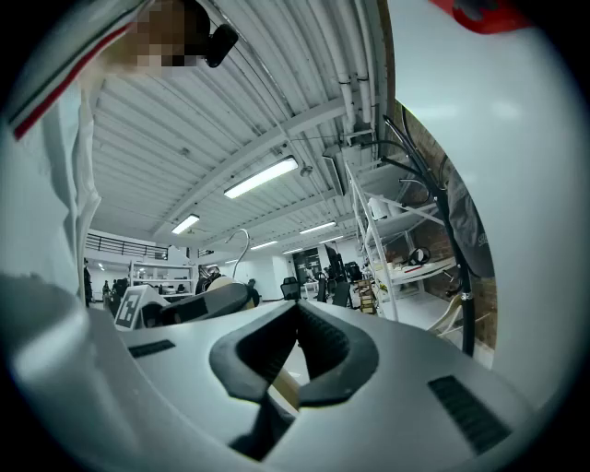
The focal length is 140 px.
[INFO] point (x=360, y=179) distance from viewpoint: 1.15 m.
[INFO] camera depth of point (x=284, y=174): 2.50 m.
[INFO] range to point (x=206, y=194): 2.48 m.
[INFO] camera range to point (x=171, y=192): 2.13 m.
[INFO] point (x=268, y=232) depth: 4.60 m.
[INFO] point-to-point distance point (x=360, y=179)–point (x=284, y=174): 1.68 m.
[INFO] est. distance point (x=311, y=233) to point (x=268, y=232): 1.44 m.
